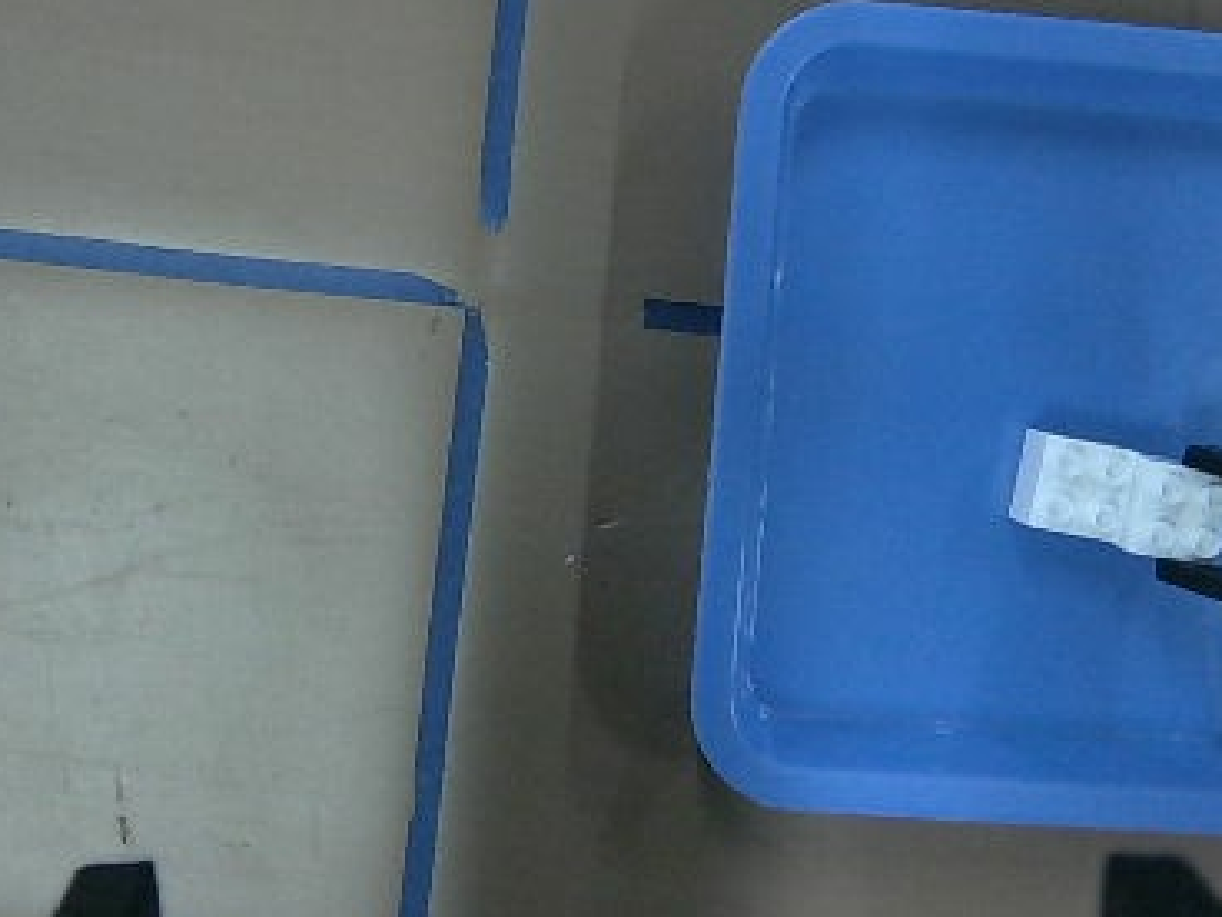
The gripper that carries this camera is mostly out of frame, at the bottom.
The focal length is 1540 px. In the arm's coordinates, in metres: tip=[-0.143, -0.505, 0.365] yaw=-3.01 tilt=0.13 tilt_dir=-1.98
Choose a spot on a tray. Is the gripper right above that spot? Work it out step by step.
Tray: at (1157, 240)
Going straight down, the gripper lands at: (492, 490)
Gap right in the image ≈ 0.234 m
Gap up in the image ≈ 0.082 m
Image right, in the arm's axes = (cos(yaw), sin(yaw)) = (cos(-3.01), sin(-3.01)) = (-0.991, -0.131)
Image up, in the arm's axes = (-sin(yaw), cos(yaw)) = (0.131, -0.991)
Move = gap right × image right + gap up × image up = 0.234 × (-0.991, -0.131) + 0.082 × (0.131, -0.991) = (-0.221, -0.112) m
Target = tip + move = (-0.143, -0.505) + (-0.221, -0.112) = (-0.364, -0.617) m
Length of the move = √((-0.221)² + (-0.112)²) = 0.248 m
Lined up (within 0.02 m)? 0.248 ≥ 0.02, so no
